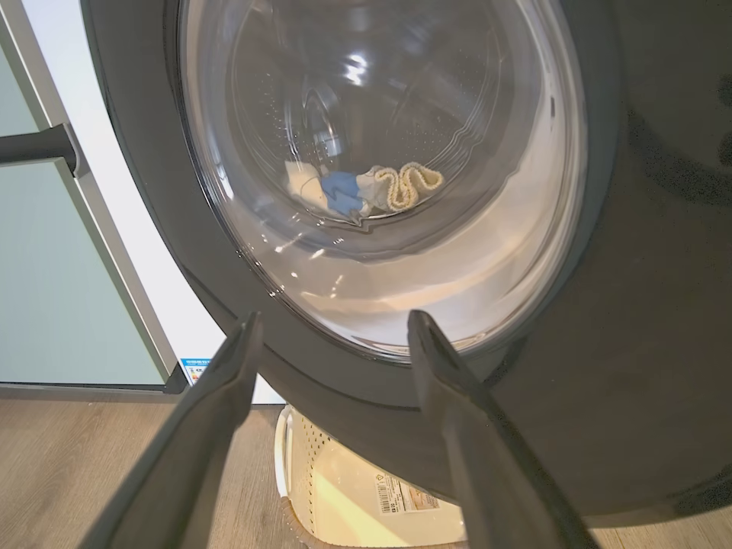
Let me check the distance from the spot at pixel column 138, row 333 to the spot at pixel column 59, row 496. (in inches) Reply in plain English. The direct distance between the spot at pixel column 138, row 333 and the spot at pixel column 59, row 496 works out to 12.3 inches.
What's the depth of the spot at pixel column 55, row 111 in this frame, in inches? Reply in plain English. The distance from the camera to the spot at pixel column 55, row 111 is 13.2 inches.
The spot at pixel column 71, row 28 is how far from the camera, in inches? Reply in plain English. Relative to the camera, the spot at pixel column 71, row 28 sits at a depth of 11.2 inches.
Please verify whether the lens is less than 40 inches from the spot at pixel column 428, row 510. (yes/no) Yes.
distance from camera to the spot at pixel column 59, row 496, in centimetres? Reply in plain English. The camera is separated from the spot at pixel column 59, row 496 by 54.5 centimetres.
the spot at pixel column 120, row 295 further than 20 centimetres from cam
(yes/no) Yes.
